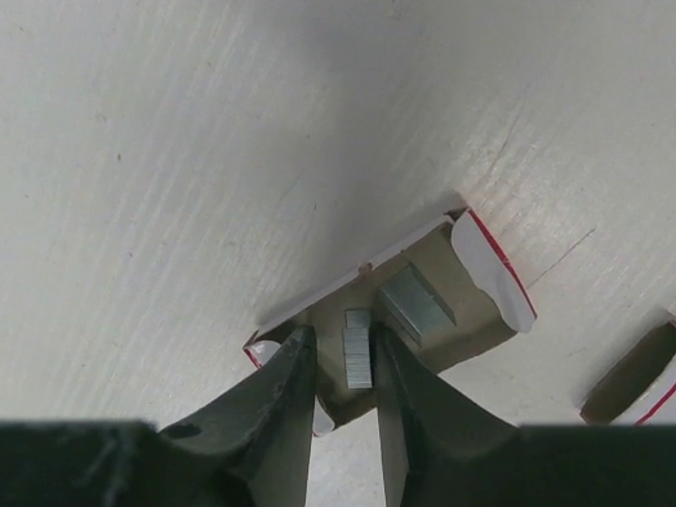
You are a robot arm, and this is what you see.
(1) Quick one: depth of the spot at pixel (x=287, y=283), in cm? Just the number.
Solution: 14.8
(2) What is the Euclidean distance between the spot at pixel (x=287, y=283) and the spot at pixel (x=342, y=192), in cm? Just the number.
Solution: 3.2
(3) Give me the range from the camera to the spot at pixel (x=485, y=263). (in cm) Just the number.
Solution: 13.7
